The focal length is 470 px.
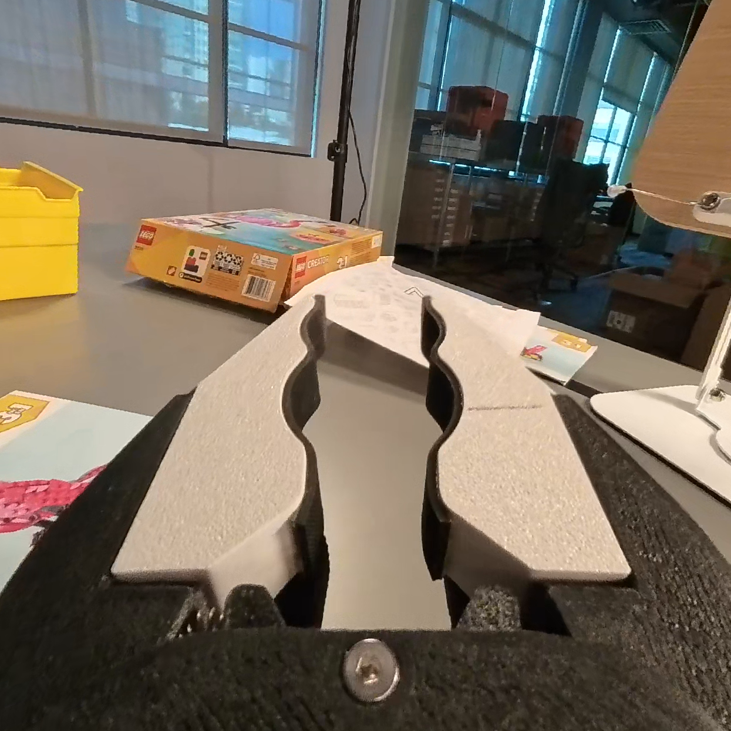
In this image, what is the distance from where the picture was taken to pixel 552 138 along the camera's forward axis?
4.559 meters

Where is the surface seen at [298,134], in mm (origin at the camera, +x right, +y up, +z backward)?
(-491, 1750, -3470)

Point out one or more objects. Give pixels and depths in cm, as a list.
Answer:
- shiny metal screw (371, 670): 5.5 cm

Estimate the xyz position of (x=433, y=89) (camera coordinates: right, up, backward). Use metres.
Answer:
(0.626, 2.505, -4.121)

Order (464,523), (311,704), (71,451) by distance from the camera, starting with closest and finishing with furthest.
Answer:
(311,704) < (464,523) < (71,451)

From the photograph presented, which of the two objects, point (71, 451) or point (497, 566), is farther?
point (71, 451)

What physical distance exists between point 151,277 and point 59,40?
2.786 m

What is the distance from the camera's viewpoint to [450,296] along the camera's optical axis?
52.0 cm

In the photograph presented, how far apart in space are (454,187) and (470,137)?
40.4cm

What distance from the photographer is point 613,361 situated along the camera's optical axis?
1.582 feet

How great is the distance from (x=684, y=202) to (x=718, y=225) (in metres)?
0.032

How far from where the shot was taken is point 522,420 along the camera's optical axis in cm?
8.8

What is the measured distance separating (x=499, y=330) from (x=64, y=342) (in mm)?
394

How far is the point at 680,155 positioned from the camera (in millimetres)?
341

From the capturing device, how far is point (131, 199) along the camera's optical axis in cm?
280.0

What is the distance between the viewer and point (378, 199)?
3.679 meters

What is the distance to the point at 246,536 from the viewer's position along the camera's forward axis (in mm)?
70
